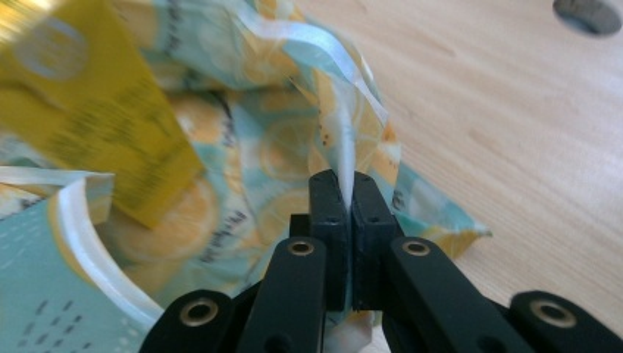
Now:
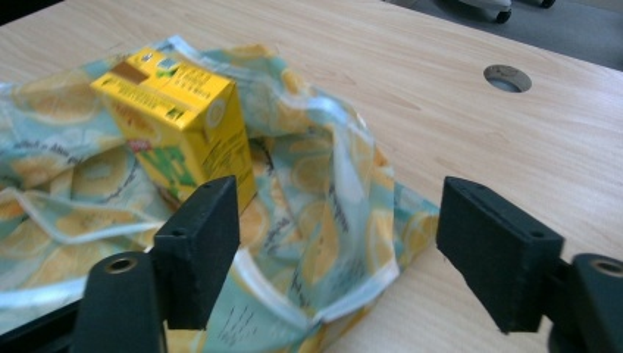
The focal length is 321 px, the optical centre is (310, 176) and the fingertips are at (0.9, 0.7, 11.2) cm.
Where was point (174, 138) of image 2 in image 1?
out of view
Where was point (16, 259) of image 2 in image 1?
out of view
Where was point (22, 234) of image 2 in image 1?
out of view
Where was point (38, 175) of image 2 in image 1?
out of view
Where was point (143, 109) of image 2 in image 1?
out of view
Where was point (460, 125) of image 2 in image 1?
[509, 83]
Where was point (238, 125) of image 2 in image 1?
[136, 73]
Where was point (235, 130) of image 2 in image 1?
[128, 81]
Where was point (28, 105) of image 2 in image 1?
out of view
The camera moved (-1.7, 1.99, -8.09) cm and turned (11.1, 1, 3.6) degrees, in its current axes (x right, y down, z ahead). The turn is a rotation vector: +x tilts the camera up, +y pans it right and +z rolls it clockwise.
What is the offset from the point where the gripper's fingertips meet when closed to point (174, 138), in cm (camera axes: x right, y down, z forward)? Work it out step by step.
Match in image 1: out of view, so can't triangulate
Estimated depth ≈ 15.7 cm
Right of the camera = (x − centre x) × depth / focal length = (174 − 310) × 15.7 / 321 = -6.7 cm
Down from the camera = (y − centre y) × depth / focal length = (138 − 176) × 15.7 / 321 = -1.9 cm
From the fingertips = (right, down, depth) − fingertips = (-6.7, -1.9, 15.7) − (0.9, 0.7, 11.2) = (-7.6, -2.6, 4.5) cm
Between the fingers? no
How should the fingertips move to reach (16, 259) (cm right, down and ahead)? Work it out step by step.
Match in image 1: out of view, so can't triangulate
Estimated depth ≈ 20.5 cm
Right of the camera ≈ -19.0 cm
Down from the camera ≈ 5.4 cm
From the fingertips = (right, down, depth) − fingertips = (-19.0, 5.4, 20.5) − (0.9, 0.7, 11.2) = (-19.9, 4.7, 9.3) cm
Between the fingers? no
